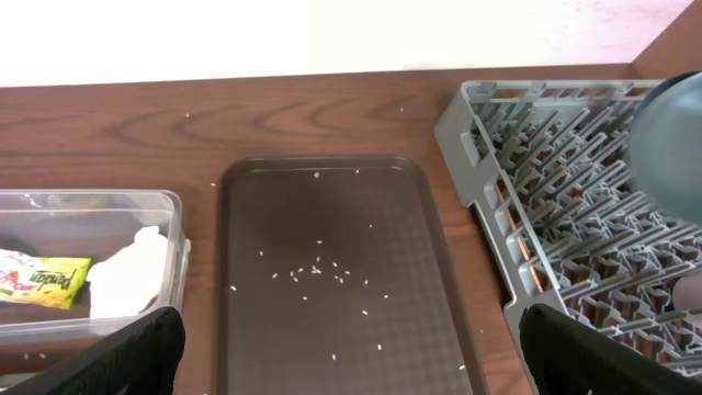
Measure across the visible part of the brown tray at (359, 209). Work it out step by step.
Real size ~ 30.0 cm
Opposite edges: (217, 275), (452, 275)
Size in pixels = 452 - 217 = 235 px
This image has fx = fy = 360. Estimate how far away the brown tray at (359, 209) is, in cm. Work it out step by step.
Distance = focal length * real size / size in pixels = 360 * 30.0 / 235 = 46.0 cm
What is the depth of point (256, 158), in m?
0.52
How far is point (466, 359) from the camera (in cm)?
42.7
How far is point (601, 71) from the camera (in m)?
0.80
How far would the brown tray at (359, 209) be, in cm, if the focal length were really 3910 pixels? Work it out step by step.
Distance = focal length * real size / size in pixels = 3910 * 30.0 / 235 = 499.1 cm
